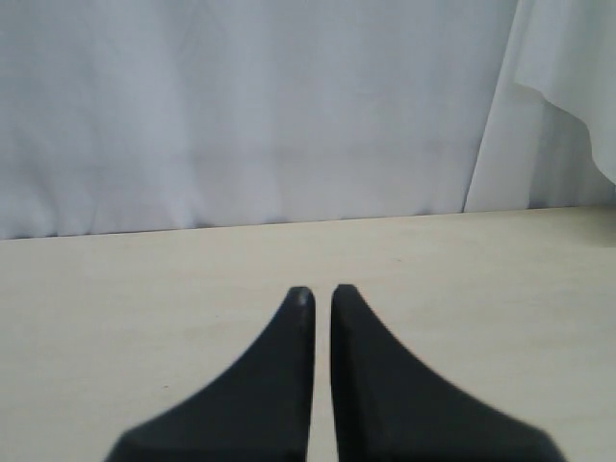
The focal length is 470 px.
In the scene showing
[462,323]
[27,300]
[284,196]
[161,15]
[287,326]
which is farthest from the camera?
[284,196]

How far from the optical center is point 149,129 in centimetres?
64.8

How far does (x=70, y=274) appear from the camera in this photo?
0.60 metres

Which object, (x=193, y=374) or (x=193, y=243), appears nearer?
(x=193, y=374)

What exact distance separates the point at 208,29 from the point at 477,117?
1.298 ft

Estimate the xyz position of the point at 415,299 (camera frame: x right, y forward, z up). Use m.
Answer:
(0.122, 0.538, -0.098)

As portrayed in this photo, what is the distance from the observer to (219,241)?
0.68 meters

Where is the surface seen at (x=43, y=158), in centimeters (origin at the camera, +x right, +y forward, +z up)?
(-35.7, 65.0, 7.4)

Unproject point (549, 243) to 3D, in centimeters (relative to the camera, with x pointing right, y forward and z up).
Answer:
(33.5, 66.4, -4.2)

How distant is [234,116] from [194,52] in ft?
0.31

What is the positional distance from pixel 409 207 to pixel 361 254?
15.6 cm

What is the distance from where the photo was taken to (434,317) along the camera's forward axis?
0.51 metres

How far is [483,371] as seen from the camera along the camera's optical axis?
43.3 cm

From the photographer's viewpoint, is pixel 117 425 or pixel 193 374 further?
pixel 193 374

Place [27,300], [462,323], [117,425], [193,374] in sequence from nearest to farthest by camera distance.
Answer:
[117,425], [193,374], [462,323], [27,300]

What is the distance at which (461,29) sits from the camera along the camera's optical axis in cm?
63.8

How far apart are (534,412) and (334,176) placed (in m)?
0.41

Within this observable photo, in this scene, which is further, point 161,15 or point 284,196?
point 284,196

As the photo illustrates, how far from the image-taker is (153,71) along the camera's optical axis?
2.026 feet

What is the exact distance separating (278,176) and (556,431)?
0.46 metres

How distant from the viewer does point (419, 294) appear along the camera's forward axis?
0.55 m

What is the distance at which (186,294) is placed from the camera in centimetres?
55.5

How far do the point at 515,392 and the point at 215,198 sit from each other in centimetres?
46.5
